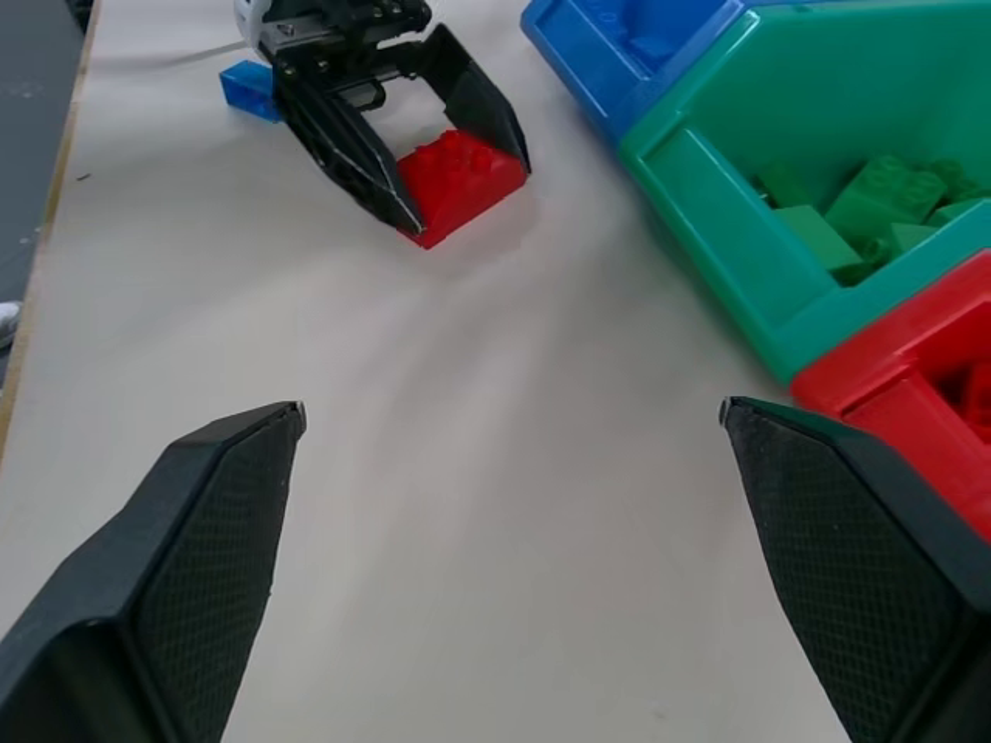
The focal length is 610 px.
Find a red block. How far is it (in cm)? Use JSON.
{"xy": [456, 177], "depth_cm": 23.2}
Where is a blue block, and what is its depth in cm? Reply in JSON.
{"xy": [245, 84], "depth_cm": 26.9}
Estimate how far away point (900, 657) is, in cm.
6.2
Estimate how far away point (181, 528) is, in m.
0.061
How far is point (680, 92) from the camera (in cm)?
21.5
